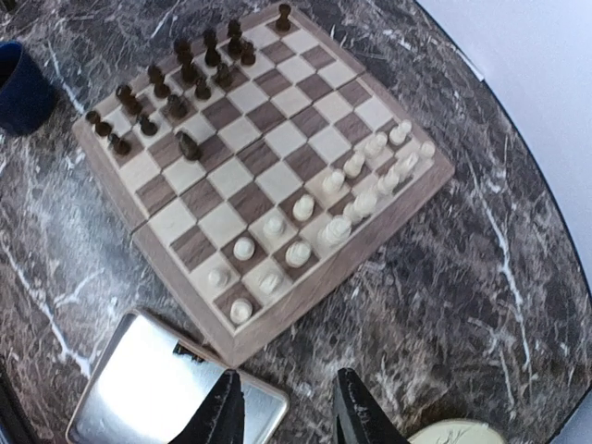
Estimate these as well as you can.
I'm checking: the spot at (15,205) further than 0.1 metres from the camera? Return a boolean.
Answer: true
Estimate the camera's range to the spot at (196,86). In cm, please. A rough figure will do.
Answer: 27
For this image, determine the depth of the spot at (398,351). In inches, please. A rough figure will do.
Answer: 11
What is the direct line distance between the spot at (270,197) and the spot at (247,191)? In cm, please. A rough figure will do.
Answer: 2
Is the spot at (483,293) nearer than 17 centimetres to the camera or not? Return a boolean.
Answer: false
